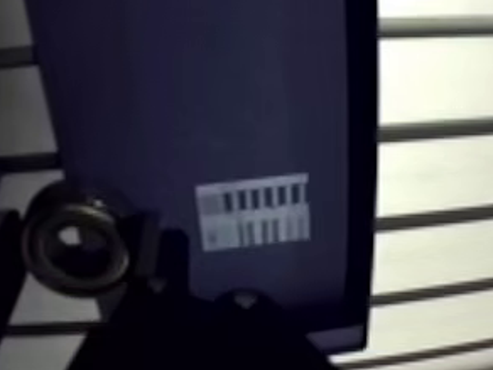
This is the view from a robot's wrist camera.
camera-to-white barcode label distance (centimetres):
29.3
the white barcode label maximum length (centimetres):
4.9
